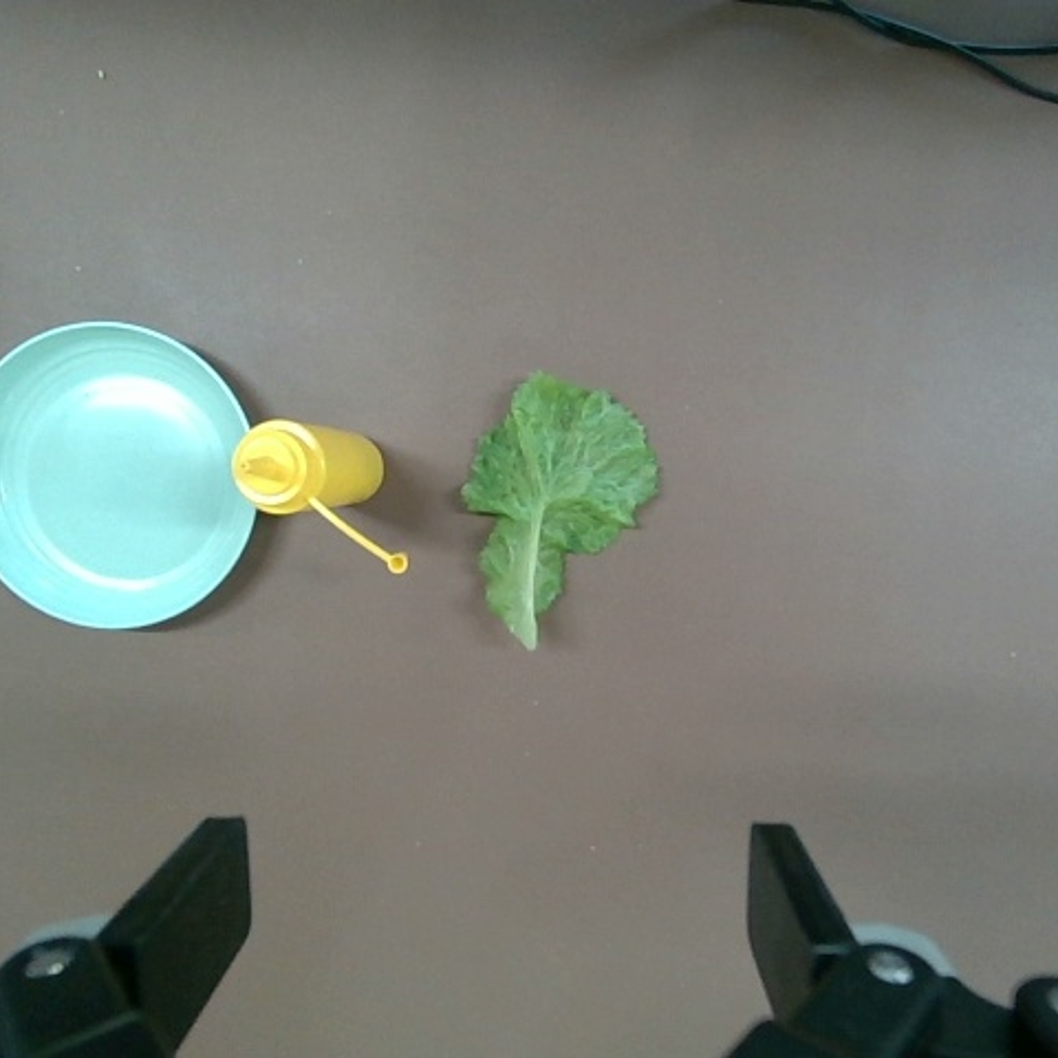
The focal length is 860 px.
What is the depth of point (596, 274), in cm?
56.1
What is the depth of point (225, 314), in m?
0.565
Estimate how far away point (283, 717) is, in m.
0.586
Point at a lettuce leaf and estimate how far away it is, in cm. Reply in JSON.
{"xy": [565, 472], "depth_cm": 55.1}
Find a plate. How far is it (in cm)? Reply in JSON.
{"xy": [104, 508], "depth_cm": 56.8}
